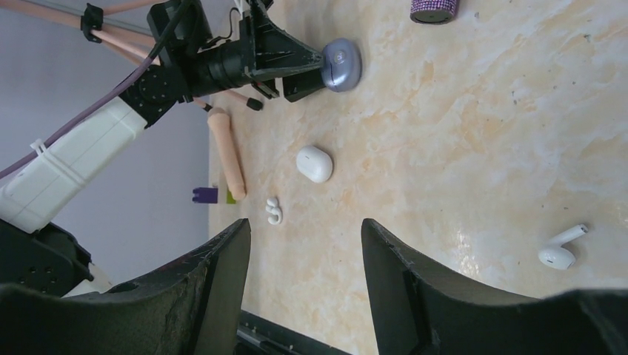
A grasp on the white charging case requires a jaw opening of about four centimetres.
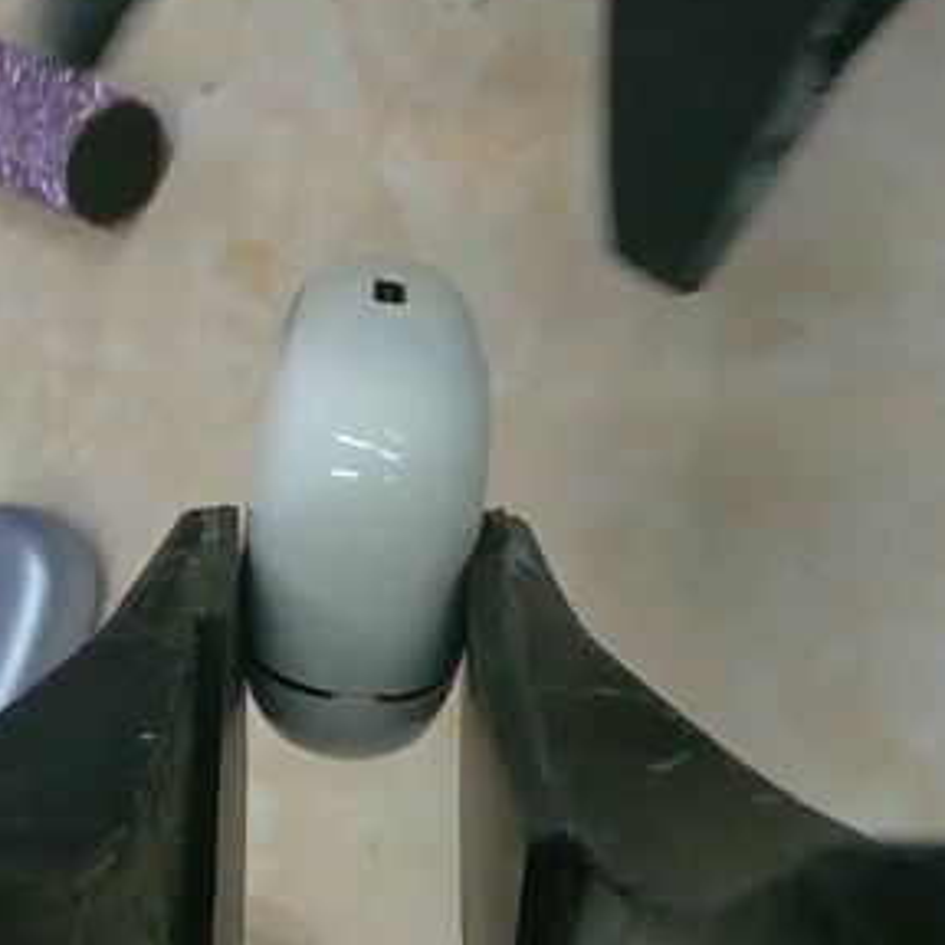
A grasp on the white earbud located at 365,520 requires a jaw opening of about two centimetres.
